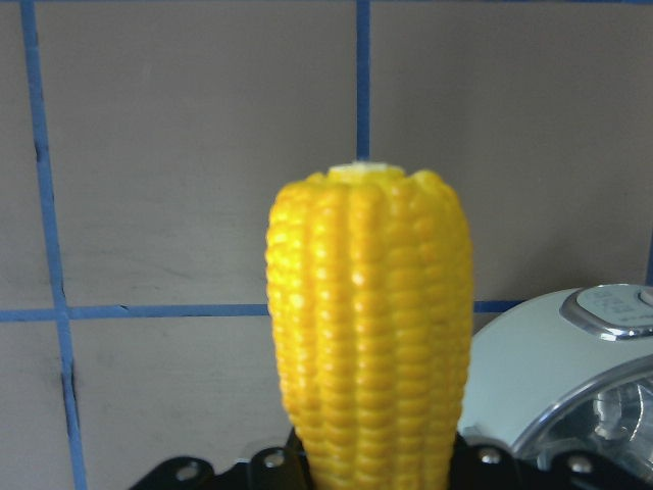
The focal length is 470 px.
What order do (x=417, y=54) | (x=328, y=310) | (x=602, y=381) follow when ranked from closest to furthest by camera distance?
(x=328, y=310) < (x=602, y=381) < (x=417, y=54)

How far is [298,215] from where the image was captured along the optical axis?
4.06 inches

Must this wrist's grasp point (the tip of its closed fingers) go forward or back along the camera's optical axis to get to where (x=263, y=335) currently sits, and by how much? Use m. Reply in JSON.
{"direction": "forward", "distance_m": 0.230}

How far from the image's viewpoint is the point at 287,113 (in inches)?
14.07

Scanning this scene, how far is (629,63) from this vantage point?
1.172 feet

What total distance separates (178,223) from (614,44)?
36.1 cm

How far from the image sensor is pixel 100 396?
396 millimetres

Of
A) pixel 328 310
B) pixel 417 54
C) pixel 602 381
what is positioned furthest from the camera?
pixel 417 54

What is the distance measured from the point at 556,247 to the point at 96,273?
371mm

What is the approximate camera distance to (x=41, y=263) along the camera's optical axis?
374 millimetres

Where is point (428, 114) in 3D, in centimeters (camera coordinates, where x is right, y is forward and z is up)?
(7.4, 36.0, 9.9)

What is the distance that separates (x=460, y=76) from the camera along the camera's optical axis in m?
0.356

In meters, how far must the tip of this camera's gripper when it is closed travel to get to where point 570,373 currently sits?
0.167

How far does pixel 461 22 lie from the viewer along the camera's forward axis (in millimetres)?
349

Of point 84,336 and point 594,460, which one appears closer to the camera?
point 594,460

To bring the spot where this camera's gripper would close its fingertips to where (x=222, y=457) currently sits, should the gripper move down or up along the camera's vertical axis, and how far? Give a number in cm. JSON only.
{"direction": "down", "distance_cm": 12.7}

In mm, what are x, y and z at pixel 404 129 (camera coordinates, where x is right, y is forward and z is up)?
(56, 362, 88)

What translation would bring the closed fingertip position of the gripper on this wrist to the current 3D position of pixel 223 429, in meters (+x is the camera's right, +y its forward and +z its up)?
(-0.104, 0.245, -0.100)

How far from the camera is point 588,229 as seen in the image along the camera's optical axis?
381mm

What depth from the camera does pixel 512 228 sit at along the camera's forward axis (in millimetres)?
379

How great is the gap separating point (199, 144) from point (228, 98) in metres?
0.041

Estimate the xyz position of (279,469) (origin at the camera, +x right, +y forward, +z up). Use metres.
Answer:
(-0.012, 0.109, -0.052)

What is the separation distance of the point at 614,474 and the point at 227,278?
0.315m

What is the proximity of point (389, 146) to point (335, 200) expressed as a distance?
27.5cm

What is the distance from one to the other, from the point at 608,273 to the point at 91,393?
0.442 m

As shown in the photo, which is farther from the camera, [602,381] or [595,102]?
[595,102]
